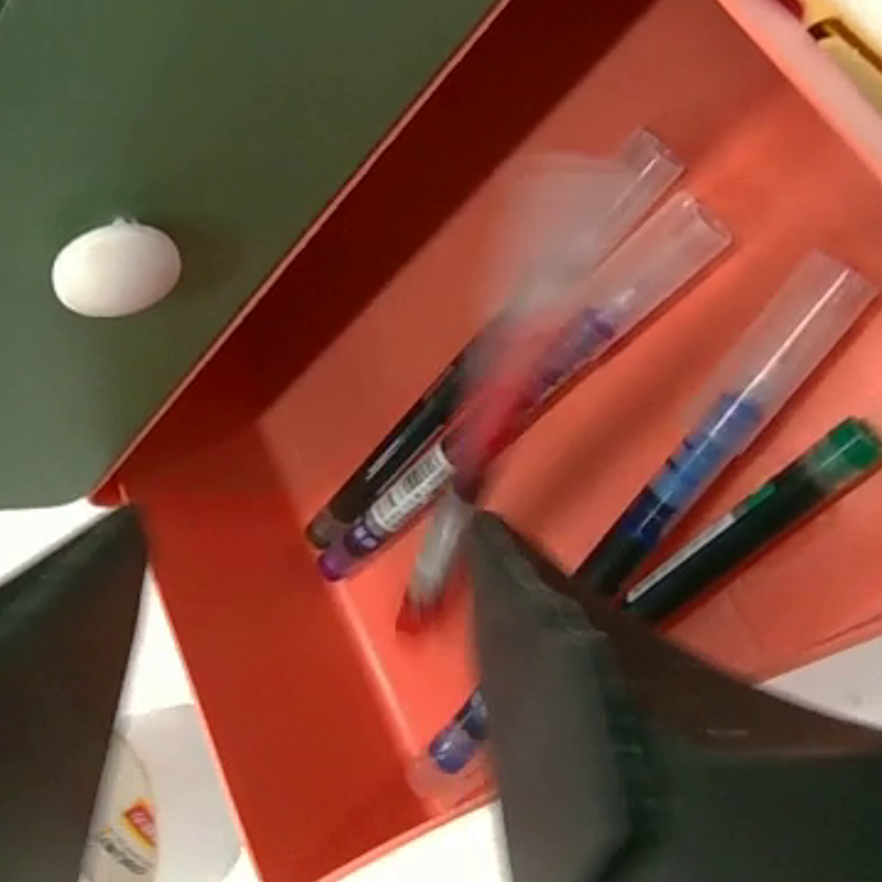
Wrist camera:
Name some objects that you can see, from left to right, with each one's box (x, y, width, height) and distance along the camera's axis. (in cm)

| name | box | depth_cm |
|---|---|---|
| purple pen | [305, 133, 378, 417] | 21.2 |
| black pen | [307, 339, 172, 211] | 24.2 |
| purple pen | [319, 310, 300, 270] | 20.9 |
| purple pen | [319, 133, 362, 447] | 21.3 |
| blue pen | [408, 690, 81, 111] | 23.0 |
| blue pen | [575, 251, 302, 344] | 17.8 |

